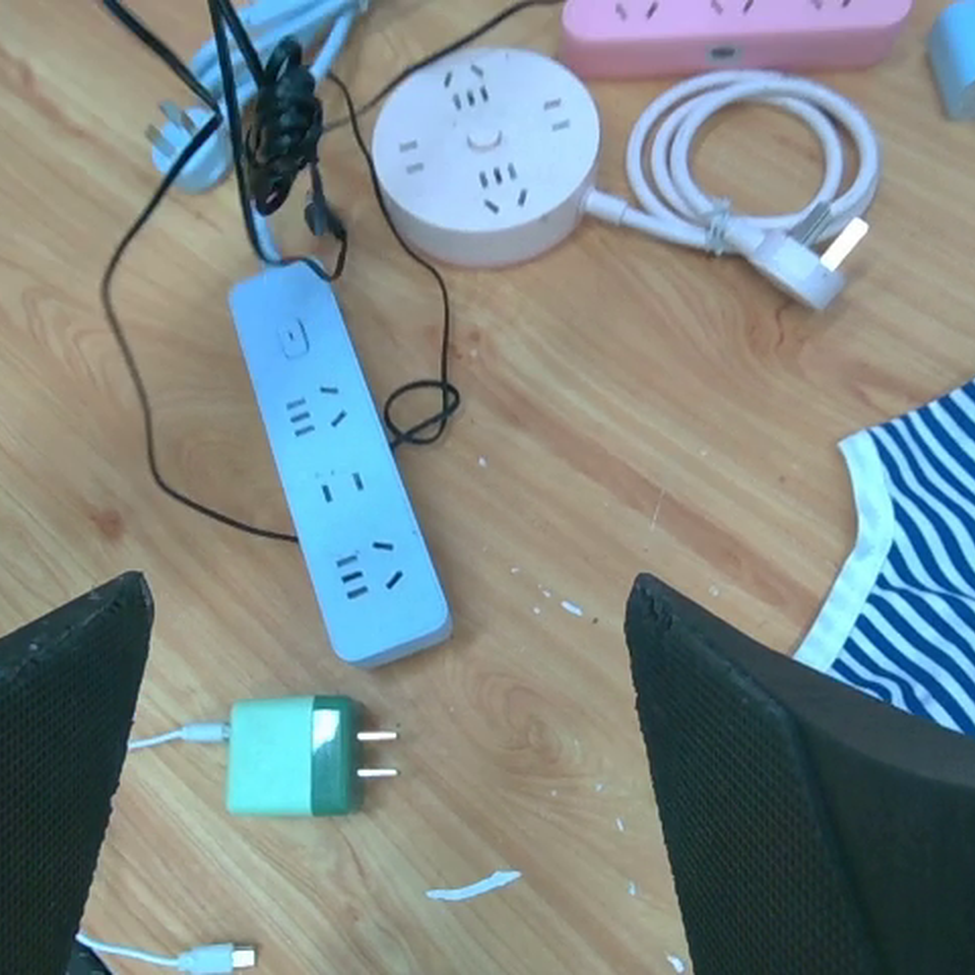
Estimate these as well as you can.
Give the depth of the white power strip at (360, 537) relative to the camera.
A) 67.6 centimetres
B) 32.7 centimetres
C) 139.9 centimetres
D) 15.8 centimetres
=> B
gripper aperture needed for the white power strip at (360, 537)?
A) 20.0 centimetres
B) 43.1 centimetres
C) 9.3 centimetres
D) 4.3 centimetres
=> D
